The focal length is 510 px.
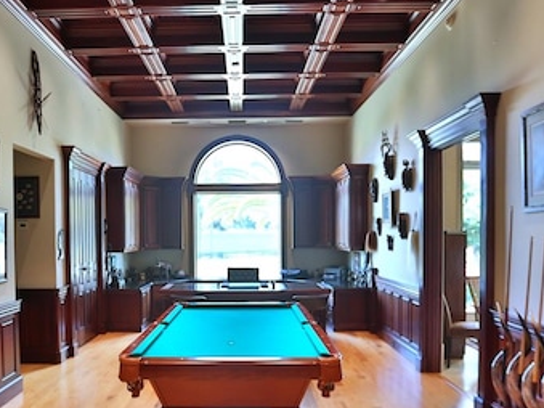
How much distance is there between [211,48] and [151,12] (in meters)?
1.18

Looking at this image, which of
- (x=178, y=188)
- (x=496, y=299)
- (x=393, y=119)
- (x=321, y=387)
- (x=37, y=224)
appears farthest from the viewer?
(x=178, y=188)

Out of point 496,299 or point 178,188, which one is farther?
point 178,188

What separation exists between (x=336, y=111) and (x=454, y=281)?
4.01 metres

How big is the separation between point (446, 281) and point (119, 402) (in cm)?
417

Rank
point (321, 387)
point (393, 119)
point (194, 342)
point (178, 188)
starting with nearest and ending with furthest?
point (321, 387), point (194, 342), point (393, 119), point (178, 188)

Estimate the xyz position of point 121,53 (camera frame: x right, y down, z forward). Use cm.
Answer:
(-182, -178, 616)

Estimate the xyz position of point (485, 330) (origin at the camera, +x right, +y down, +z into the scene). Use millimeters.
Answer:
(1703, 1029, 4226)

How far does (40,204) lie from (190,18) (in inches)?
105

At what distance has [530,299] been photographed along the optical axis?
373cm

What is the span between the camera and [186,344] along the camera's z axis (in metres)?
3.37

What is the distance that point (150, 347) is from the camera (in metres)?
3.13

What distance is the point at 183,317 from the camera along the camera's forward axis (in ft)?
14.7

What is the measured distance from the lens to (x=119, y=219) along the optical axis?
25.5 ft

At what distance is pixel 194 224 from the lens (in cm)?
972

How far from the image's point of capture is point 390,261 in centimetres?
711

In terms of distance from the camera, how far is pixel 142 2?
489 centimetres

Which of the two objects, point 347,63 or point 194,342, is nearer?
point 194,342

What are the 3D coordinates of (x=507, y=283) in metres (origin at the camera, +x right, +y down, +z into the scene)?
(1.77, 0.62, 4.03)

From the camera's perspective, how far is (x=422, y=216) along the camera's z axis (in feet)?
18.8

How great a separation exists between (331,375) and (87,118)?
558cm

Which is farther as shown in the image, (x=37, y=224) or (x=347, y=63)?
(x=347, y=63)

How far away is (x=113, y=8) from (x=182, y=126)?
15.9 ft
